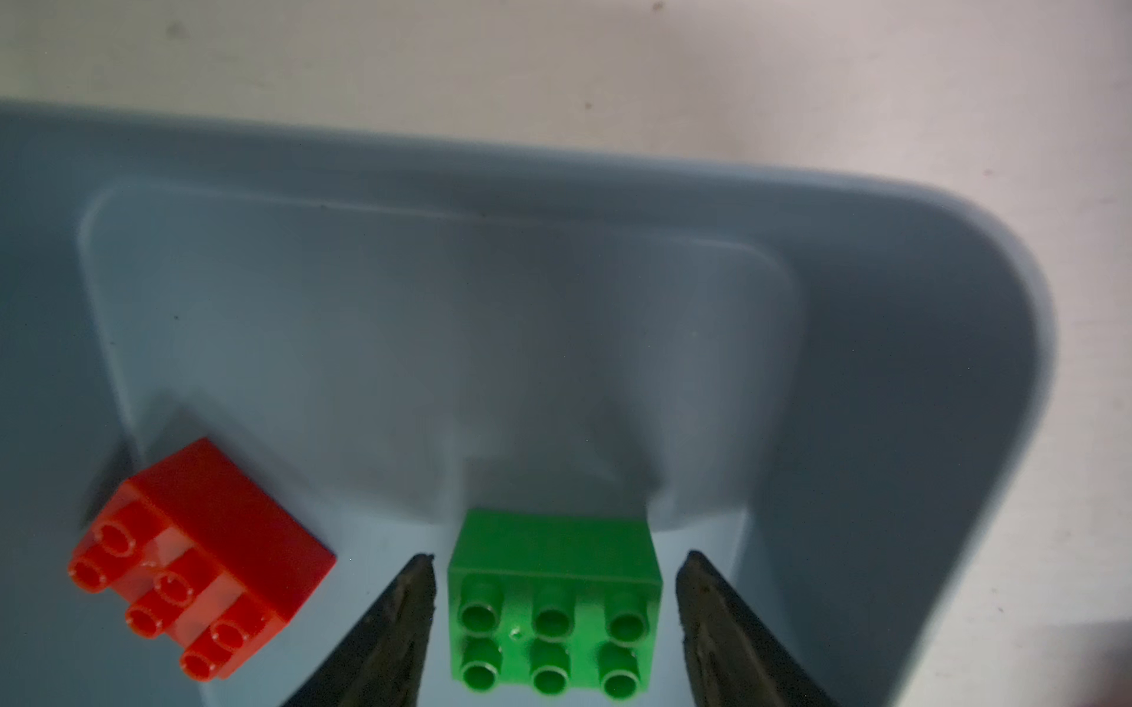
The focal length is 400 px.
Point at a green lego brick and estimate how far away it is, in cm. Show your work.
Position in the image: (556, 582)
Endpoints: (449, 598), (658, 612)
Apparent size = √((658 - 449)² + (612 - 598)²) = 209 px
Actual size ≈ 4.7 cm
Distance from the camera = focal length × actual size / apparent size = 400 × 4.7 / 209 = 9.0 cm
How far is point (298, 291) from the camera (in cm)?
9.4
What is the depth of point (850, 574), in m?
0.075
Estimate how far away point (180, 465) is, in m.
0.099
